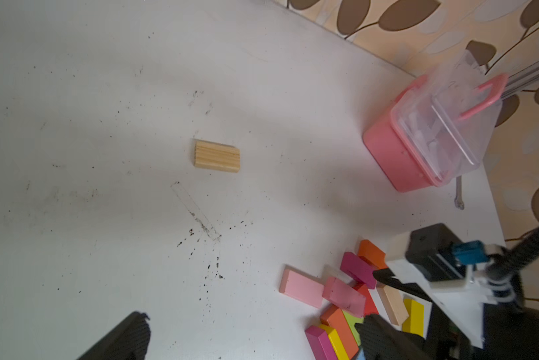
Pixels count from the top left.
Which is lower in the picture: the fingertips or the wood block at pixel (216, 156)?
The fingertips

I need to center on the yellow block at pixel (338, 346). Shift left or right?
Right

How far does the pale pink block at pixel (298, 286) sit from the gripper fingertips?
21.4 cm

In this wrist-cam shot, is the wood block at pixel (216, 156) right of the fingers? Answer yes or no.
No

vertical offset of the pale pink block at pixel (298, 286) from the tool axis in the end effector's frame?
Down 14.2 cm

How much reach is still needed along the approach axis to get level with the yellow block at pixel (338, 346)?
10.8 cm

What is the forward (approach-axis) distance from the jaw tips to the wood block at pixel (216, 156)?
22.2 cm

